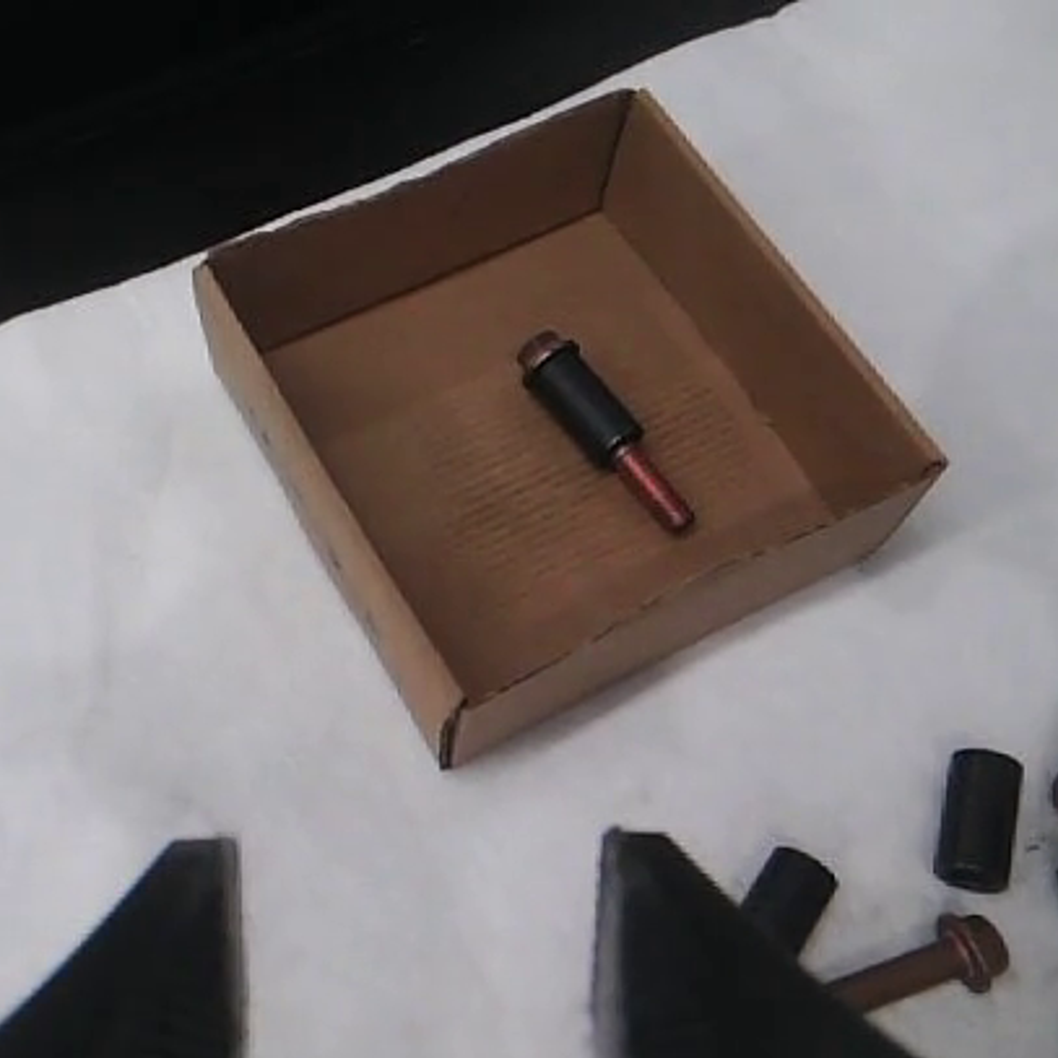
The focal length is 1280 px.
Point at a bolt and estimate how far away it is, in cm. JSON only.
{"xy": [968, 950], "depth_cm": 32.3}
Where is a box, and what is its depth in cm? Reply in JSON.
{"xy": [513, 583], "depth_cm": 37.1}
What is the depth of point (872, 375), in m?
0.345
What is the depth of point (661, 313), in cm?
41.0
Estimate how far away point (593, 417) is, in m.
0.377
